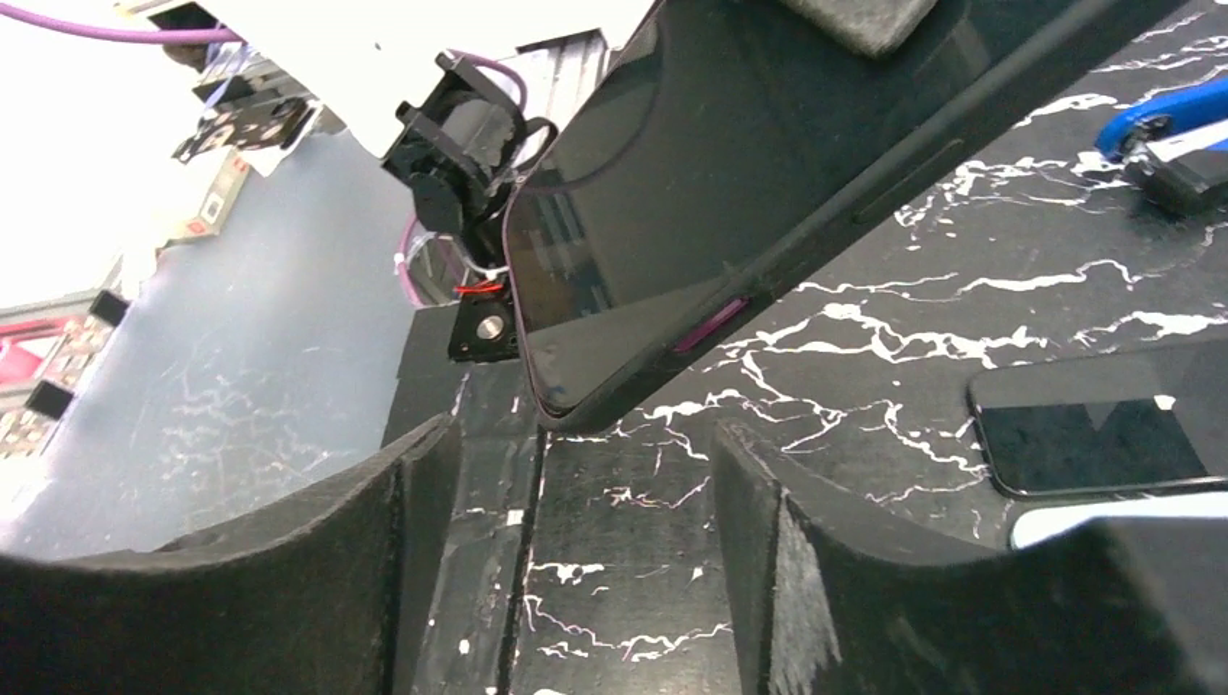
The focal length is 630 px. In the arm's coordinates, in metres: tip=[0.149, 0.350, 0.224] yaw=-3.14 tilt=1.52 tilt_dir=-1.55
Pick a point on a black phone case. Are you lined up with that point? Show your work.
Black phone case: at (1081, 39)
Going straight down, the gripper lands at: (582, 428)
Error right in the image ≈ 0.089 m
Error up in the image ≈ -0.001 m
Image right, in the arm's axes = (cos(yaw), sin(yaw)) = (cos(-3.14), sin(-3.14)) = (-1.000, -0.002)
Image up, in the arm's axes = (-sin(yaw), cos(yaw)) = (0.002, -1.000)
Move = error right * image right + error up * image up = 0.089 * (-1.000, -0.002) + (-0.001) * (0.002, -1.000) = (-0.089, 0.001) m
Target = tip + move = (0.149, 0.350) + (-0.089, 0.001) = (0.060, 0.351) m
Distance to move = sqrt((-0.089)^2 + 0.001^2) = 0.089 m
Lined up (within 0.02 m)? 0.089 >= 0.02, so no
